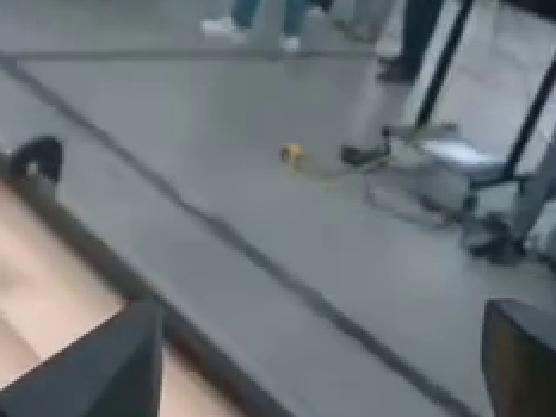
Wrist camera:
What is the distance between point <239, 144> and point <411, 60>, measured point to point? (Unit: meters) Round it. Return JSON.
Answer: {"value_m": 1.5}
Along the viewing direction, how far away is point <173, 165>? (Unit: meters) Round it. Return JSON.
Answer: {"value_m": 3.0}
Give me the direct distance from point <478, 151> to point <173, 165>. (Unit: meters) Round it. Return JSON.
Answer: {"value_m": 1.6}
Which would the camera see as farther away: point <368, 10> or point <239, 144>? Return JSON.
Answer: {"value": "point <368, 10>"}
